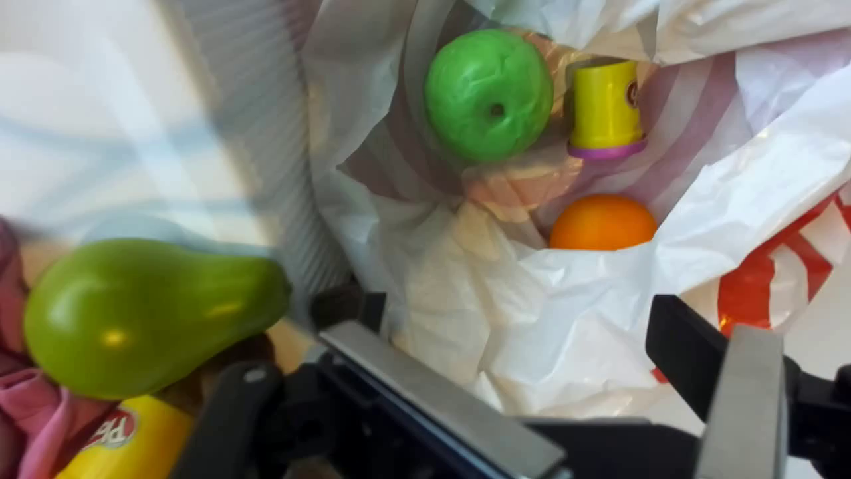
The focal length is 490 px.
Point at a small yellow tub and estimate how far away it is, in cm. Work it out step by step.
Pixel: (604, 106)
Endpoints: (599, 65), (609, 158)
Size in pixels = sqrt((609 - 599)**2 + (158 - 65)**2) = 94 px
Real size ~ 5.9 cm
Depth = focal length * real size / size in pixels = 490 * 5.9 / 94 = 30.8 cm
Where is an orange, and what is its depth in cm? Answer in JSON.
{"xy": [602, 222], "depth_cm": 35.6}
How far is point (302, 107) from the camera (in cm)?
27.0
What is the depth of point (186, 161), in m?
0.19
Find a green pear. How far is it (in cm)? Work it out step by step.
Pixel: (145, 313)
Endpoints: (118, 237), (188, 373)
Size in pixels = sqrt((188 - 118)**2 + (373 - 237)**2) = 153 px
Real size ~ 6.2 cm
Depth = focal length * real size / size in pixels = 490 * 6.2 / 153 = 19.9 cm
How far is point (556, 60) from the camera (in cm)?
32.1
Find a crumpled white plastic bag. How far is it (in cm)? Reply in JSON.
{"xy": [451, 293], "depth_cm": 30.0}
